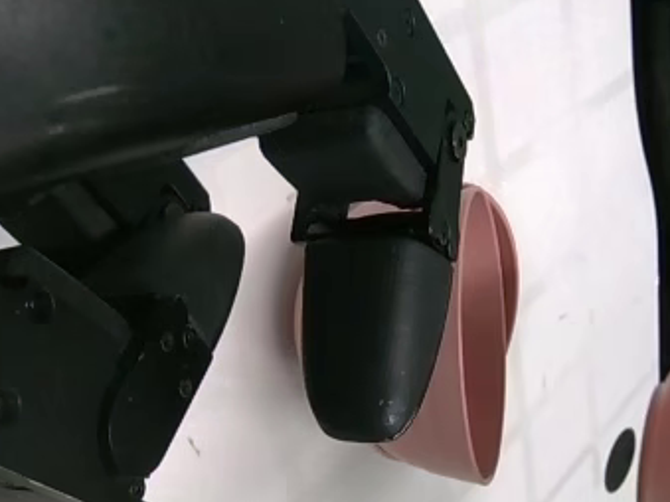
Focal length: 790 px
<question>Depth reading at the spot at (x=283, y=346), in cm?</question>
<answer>34.0</answer>
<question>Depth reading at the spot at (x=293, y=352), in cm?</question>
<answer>34.6</answer>
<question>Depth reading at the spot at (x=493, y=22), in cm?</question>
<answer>41.1</answer>
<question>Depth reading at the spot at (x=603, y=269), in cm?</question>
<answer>56.5</answer>
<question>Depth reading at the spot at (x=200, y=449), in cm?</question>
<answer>31.5</answer>
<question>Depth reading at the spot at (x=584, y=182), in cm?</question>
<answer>51.9</answer>
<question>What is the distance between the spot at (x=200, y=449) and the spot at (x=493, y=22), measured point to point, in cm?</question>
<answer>26.0</answer>
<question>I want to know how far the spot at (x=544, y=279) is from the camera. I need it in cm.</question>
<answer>50.3</answer>
